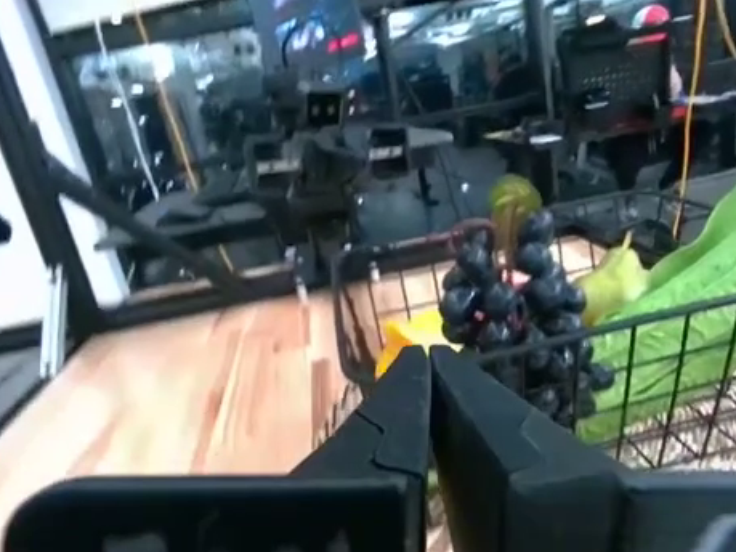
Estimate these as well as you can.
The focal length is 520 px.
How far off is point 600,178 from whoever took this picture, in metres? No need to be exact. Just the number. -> 3.12
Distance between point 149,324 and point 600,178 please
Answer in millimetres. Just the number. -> 3009
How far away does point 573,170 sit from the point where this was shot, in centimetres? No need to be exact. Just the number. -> 348
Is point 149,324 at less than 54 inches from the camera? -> Yes
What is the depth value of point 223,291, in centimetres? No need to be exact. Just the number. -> 75
